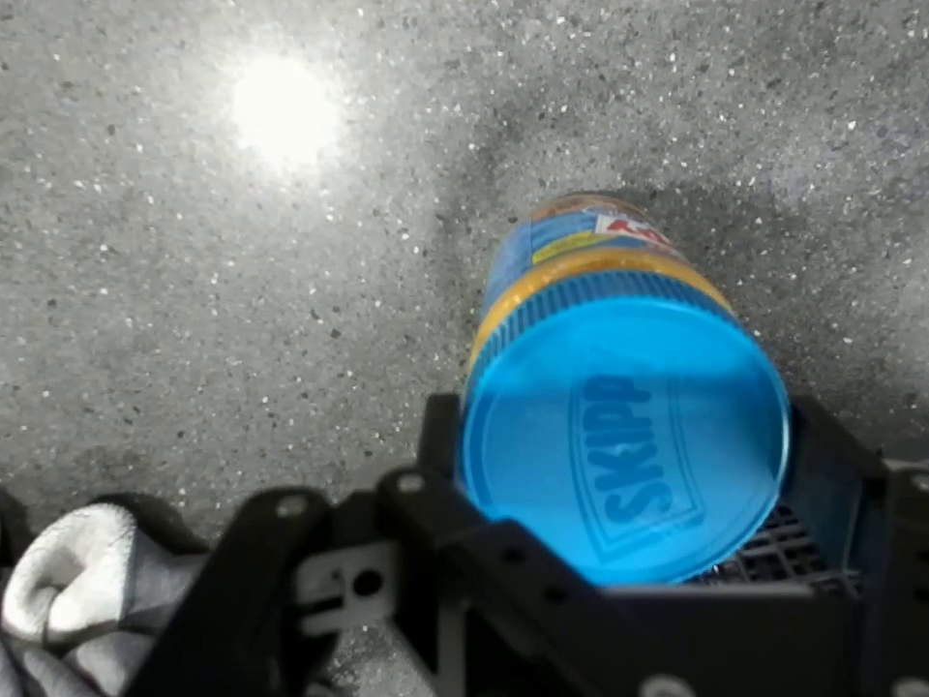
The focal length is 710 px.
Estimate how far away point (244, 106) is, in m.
0.263
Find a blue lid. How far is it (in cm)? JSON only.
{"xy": [627, 432], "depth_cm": 15.9}
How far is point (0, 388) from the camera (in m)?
0.309
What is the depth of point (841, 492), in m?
0.130
